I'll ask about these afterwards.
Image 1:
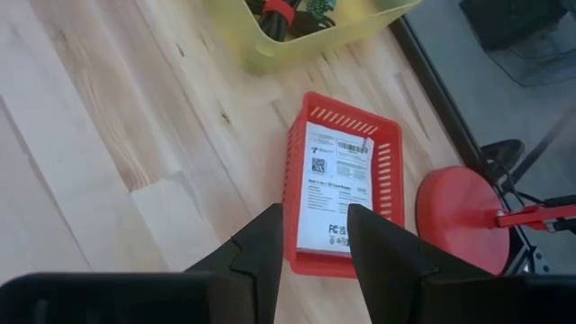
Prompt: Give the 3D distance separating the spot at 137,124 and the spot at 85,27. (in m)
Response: 0.096

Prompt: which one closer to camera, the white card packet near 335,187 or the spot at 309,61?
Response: white card packet near 335,187

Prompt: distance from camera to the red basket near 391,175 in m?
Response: 0.291

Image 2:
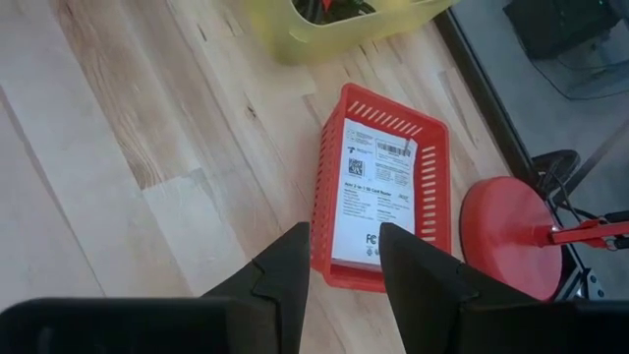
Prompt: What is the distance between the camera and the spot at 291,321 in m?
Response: 0.071

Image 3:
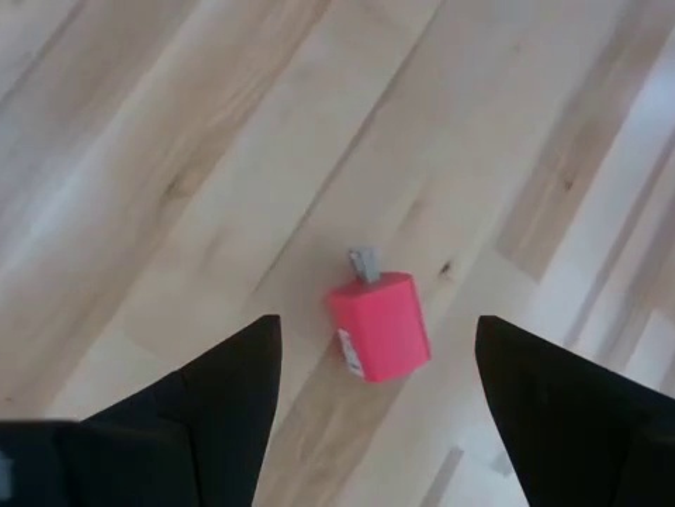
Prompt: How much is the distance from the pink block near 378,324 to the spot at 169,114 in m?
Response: 0.123

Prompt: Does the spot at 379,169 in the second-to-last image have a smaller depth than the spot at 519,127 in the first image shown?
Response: yes

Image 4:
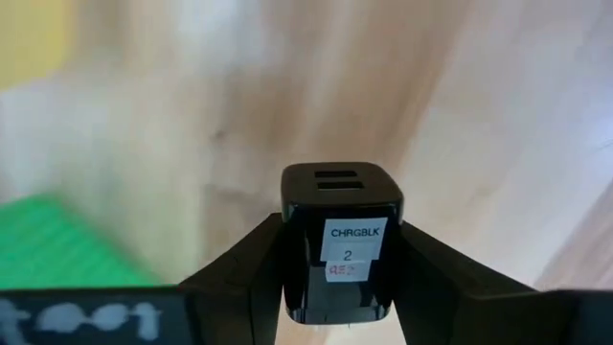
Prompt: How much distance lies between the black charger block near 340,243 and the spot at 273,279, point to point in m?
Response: 0.018

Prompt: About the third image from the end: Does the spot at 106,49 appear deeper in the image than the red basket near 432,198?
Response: no

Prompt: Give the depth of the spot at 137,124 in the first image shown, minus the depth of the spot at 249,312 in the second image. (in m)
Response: 0.201

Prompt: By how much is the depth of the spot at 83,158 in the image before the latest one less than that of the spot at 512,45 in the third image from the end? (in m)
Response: 2.129

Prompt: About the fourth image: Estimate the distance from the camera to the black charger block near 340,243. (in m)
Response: 0.077

